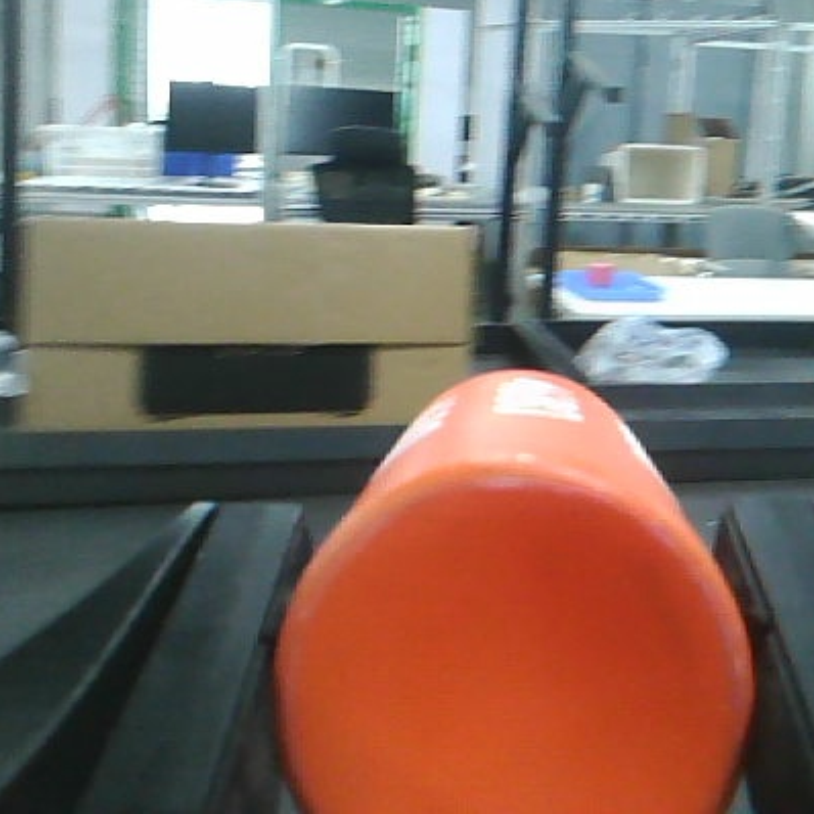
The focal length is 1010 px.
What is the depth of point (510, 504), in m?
0.095
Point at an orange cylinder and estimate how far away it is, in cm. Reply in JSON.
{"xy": [518, 651], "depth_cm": 9.5}
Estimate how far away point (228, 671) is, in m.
0.087
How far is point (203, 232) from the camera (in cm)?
100.5
